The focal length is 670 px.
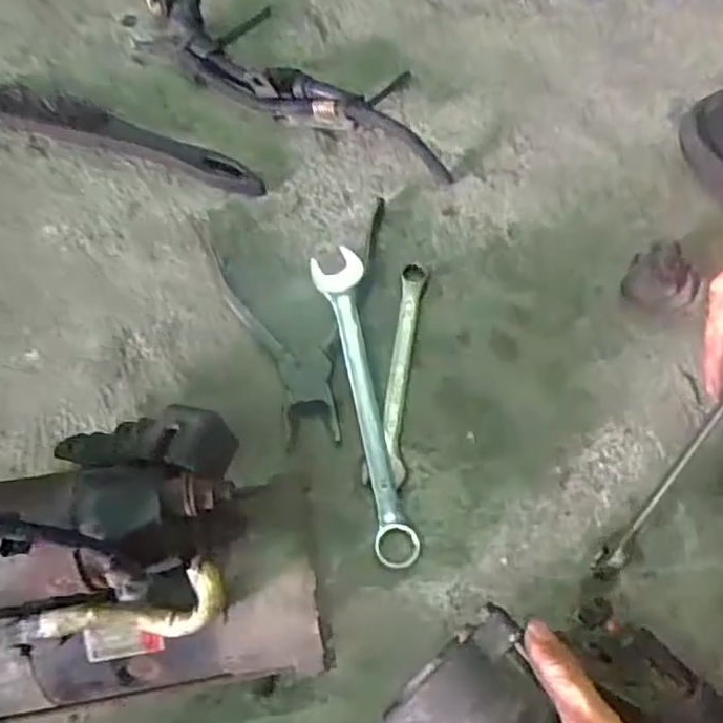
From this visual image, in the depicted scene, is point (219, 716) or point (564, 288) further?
point (564, 288)

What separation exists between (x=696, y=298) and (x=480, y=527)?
0.23 meters

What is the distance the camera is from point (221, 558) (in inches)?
13.33

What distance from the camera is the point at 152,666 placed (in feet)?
1.10

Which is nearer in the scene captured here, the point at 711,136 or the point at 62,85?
the point at 711,136

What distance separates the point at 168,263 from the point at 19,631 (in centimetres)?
27.9

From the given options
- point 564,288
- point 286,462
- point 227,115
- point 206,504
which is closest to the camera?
point 206,504

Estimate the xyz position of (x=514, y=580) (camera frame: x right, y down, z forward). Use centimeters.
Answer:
(9.7, 13.8, 41.9)

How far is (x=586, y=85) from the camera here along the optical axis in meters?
0.57

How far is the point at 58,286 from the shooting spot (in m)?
0.51

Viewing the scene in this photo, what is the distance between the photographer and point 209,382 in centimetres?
47.0

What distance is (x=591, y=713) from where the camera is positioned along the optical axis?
11.23 inches

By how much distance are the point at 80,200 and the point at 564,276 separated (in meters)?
0.38

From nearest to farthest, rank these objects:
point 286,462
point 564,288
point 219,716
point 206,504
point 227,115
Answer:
point 206,504, point 219,716, point 286,462, point 564,288, point 227,115

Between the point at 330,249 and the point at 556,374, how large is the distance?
194 millimetres

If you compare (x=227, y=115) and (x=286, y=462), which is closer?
(x=286, y=462)

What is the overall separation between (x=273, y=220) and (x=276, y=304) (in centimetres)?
7.8

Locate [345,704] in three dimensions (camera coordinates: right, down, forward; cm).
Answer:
(-0.9, 20.1, 39.2)

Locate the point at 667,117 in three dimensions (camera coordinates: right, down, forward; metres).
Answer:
(0.259, -0.206, 0.565)

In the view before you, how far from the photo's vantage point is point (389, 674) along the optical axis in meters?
0.40

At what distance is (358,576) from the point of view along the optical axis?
0.42 meters

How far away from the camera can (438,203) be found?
531 mm

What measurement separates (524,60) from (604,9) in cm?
10.0
